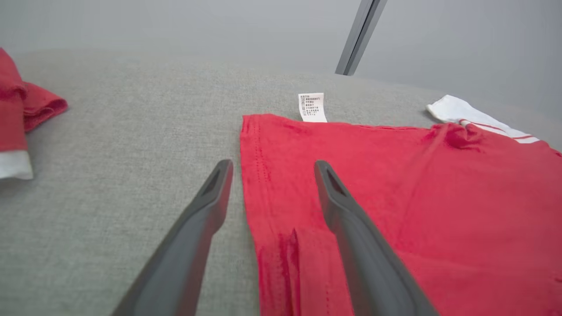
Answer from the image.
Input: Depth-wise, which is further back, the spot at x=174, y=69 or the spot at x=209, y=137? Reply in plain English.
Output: It would be the spot at x=174, y=69.
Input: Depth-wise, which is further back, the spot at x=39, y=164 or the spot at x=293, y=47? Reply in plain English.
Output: It would be the spot at x=293, y=47.
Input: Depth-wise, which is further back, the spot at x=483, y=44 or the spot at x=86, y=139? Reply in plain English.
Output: It would be the spot at x=483, y=44.
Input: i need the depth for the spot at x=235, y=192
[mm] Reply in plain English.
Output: I'd say 154 mm.
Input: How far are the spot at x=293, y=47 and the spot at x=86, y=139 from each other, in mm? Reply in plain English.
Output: approx 533 mm
